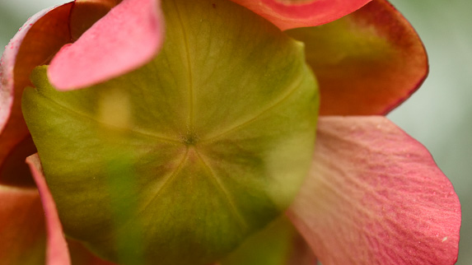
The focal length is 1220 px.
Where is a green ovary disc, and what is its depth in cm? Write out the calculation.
Location: (181, 137)
Edge pixels: (65, 226), (302, 46)
Size in pixels = √((302 − 65)² + (226 − 46)²) = 298 px
Real size ≈ 3.4 cm
Depth = focal length × real size ÷ size in pixels = 1220 × 3.4 ÷ 298 = 13.9 cm
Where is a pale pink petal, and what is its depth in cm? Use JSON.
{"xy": [377, 210], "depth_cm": 14.8}
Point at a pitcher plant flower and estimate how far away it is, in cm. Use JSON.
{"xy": [202, 158], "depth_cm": 14.1}
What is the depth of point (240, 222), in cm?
14.6
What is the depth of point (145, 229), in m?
0.142
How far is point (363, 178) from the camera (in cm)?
15.2
